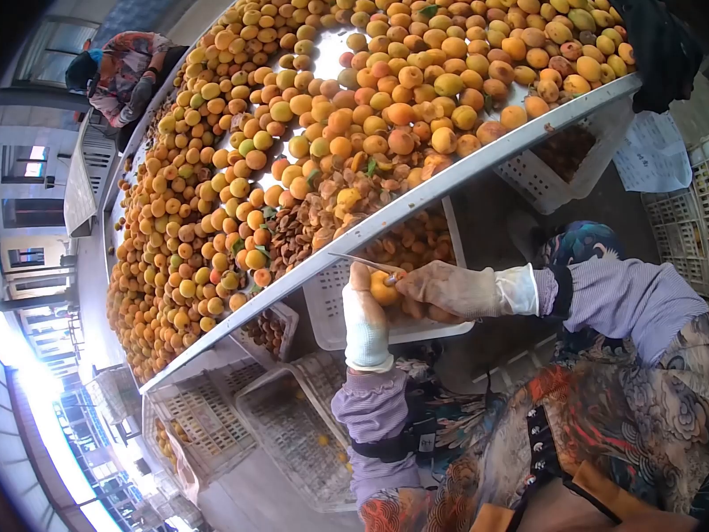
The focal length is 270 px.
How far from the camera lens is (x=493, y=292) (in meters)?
0.253

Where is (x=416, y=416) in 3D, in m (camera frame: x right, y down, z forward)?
(0.096, 0.238, 0.375)

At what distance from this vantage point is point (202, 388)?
32.08 inches

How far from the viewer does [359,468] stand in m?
0.281

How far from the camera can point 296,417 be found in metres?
0.904

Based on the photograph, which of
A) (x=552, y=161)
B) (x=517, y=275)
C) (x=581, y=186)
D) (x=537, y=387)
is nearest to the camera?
(x=517, y=275)

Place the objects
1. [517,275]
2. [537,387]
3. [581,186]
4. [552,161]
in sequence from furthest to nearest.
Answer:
[552,161], [581,186], [537,387], [517,275]

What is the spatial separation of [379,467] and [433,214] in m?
0.607

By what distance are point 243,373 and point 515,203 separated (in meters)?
1.119

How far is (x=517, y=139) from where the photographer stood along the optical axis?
0.271 metres

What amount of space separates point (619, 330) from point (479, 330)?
54.9 cm

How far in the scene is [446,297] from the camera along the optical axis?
0.264 m

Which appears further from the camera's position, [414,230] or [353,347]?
[414,230]

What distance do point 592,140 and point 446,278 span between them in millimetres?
743

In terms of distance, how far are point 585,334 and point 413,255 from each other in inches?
18.26

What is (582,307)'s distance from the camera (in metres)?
0.207

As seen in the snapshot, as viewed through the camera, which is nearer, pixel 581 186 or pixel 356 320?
pixel 356 320

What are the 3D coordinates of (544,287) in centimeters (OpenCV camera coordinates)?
(19.5, 2.1, 23.0)

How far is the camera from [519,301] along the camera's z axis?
24.3cm

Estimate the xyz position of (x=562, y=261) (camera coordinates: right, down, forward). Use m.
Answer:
(0.292, -0.009, 0.302)

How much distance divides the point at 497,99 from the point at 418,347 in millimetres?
559

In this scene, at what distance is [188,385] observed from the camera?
2.448 feet
